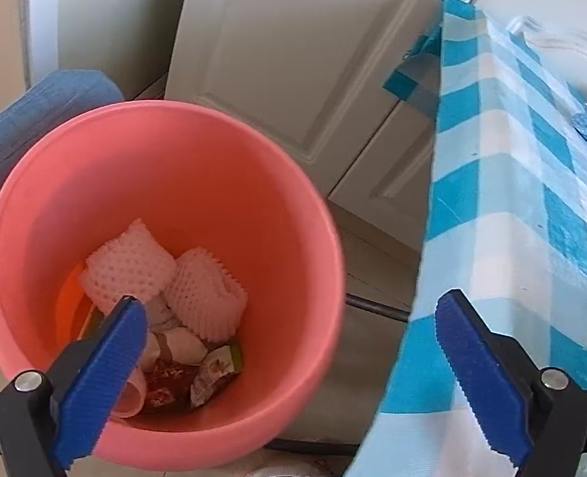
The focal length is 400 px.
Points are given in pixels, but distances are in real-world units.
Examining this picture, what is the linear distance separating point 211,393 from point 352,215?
22.87 inches

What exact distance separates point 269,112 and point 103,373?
0.664 meters

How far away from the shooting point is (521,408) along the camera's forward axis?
66 mm

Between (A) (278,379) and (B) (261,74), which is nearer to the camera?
(A) (278,379)

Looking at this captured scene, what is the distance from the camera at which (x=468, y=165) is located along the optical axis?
0.802 feet

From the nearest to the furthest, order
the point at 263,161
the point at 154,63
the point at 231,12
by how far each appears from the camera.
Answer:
1. the point at 263,161
2. the point at 231,12
3. the point at 154,63

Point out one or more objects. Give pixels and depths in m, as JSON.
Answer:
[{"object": "pink bin", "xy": [162, 279], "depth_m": 0.356}]

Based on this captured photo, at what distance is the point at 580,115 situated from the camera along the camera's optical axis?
1.064ft

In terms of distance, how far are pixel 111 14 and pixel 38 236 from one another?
0.500 metres

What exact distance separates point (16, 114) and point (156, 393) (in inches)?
10.65

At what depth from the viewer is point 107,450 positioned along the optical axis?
0.142m

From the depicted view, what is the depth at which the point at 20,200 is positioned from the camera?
0.191 meters

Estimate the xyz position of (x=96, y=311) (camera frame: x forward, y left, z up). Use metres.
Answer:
(0.367, 0.202, -0.080)

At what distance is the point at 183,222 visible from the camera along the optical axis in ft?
1.143

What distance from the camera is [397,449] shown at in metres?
0.152

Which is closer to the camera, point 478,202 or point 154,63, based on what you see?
point 478,202

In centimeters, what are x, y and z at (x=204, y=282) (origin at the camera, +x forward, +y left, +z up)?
(36.3, 8.3, -4.2)

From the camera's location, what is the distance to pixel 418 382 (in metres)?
0.174
